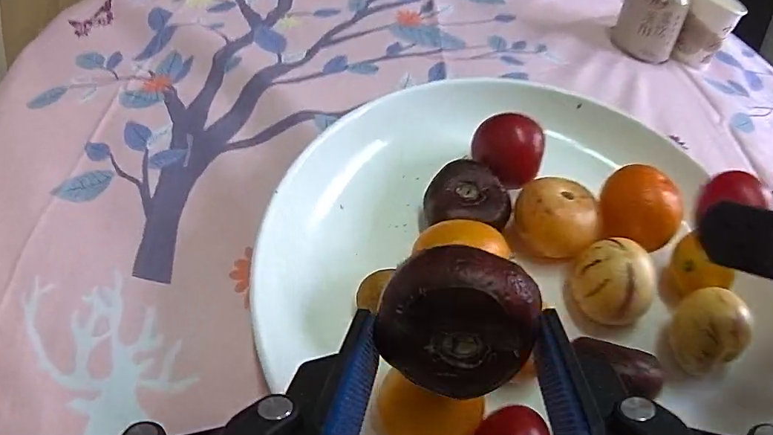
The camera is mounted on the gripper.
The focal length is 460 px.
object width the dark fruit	4 centimetres.
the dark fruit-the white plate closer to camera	The dark fruit.
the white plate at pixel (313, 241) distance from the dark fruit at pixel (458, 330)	11 centimetres.
